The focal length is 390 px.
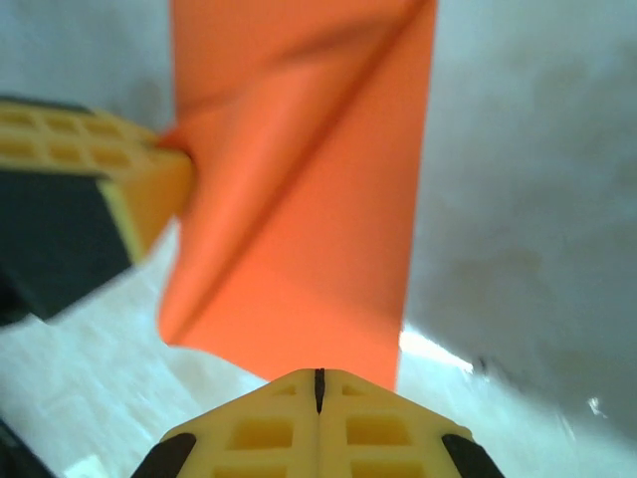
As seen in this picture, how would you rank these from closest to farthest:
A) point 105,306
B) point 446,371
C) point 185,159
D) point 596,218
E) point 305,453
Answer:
point 305,453, point 596,218, point 446,371, point 185,159, point 105,306

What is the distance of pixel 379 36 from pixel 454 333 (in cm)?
7.8

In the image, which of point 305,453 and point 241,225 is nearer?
point 305,453

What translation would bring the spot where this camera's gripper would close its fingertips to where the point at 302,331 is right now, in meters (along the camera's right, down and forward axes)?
(-0.006, -0.006, 0.039)

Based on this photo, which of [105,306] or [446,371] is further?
[105,306]

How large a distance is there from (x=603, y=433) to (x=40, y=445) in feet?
1.327

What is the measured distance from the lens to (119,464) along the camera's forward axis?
24.1 cm

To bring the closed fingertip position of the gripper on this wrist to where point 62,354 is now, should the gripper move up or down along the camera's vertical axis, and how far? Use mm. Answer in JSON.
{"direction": "down", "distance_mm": 40}

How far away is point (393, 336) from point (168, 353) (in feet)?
0.393

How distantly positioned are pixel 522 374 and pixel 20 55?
0.926ft

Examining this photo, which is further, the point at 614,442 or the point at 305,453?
the point at 614,442

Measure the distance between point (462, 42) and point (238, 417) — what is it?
0.093 meters

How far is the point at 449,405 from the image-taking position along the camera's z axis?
0.352ft

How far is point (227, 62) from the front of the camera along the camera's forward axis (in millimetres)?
130

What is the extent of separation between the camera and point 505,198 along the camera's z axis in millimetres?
90

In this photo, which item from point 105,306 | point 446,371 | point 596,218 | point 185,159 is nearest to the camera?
point 596,218

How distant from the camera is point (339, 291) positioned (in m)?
0.121

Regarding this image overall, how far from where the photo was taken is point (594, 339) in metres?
0.085

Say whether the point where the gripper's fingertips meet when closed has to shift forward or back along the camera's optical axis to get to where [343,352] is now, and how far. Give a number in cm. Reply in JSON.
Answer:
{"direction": "forward", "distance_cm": 3.1}

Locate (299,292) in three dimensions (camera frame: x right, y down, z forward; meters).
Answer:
(-0.006, 0.016, 0.130)

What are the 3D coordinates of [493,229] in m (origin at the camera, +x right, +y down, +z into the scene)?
(0.041, -0.003, 0.093)

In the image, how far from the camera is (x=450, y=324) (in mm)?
103

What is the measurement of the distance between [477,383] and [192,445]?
74mm

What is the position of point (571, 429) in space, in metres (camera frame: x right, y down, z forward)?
(0.059, 0.044, 0.091)

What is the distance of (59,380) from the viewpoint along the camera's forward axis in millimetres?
275

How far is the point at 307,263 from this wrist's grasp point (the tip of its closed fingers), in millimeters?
44

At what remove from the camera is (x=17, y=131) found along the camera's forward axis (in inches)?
4.39
